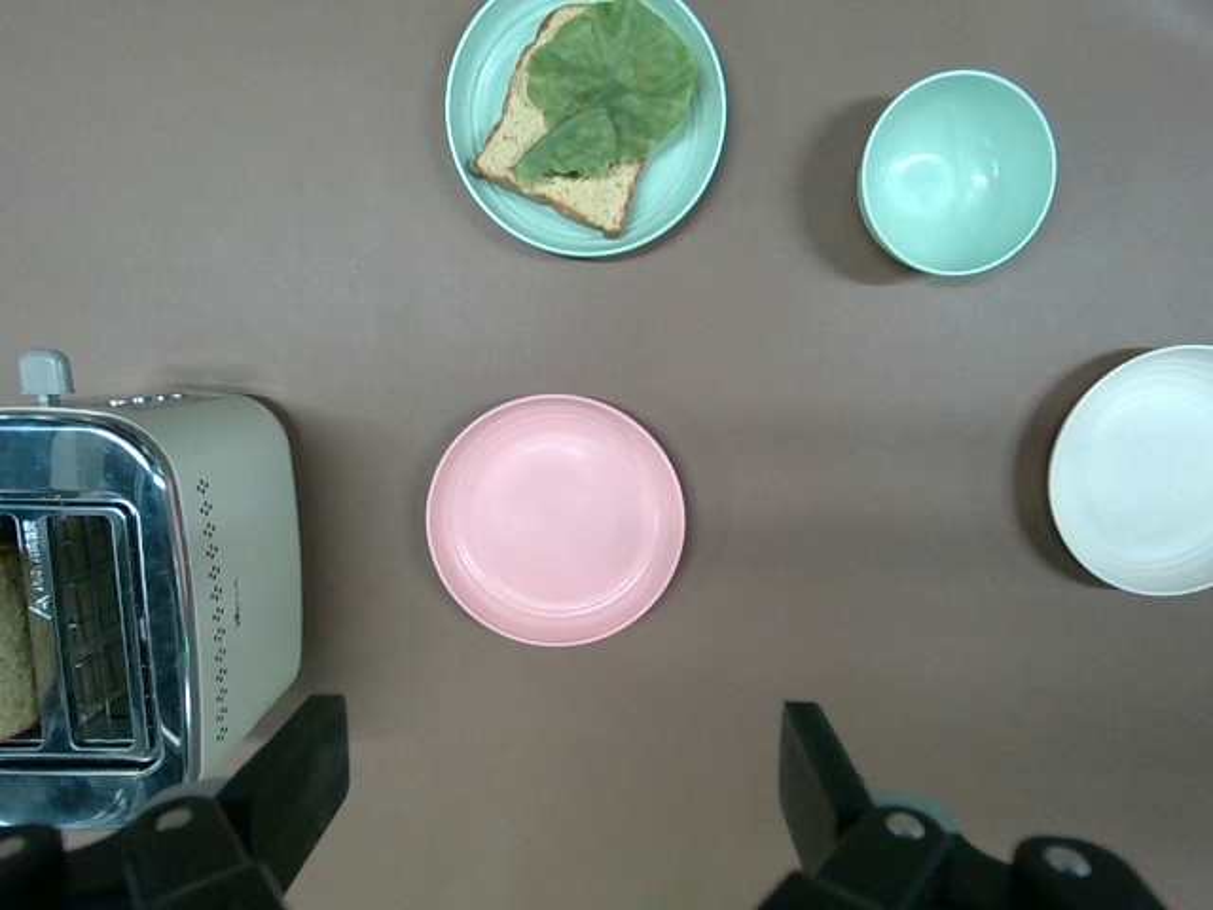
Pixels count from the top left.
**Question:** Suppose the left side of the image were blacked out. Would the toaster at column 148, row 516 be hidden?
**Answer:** yes

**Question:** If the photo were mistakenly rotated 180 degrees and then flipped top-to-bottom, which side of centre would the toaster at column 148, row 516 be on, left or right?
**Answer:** right

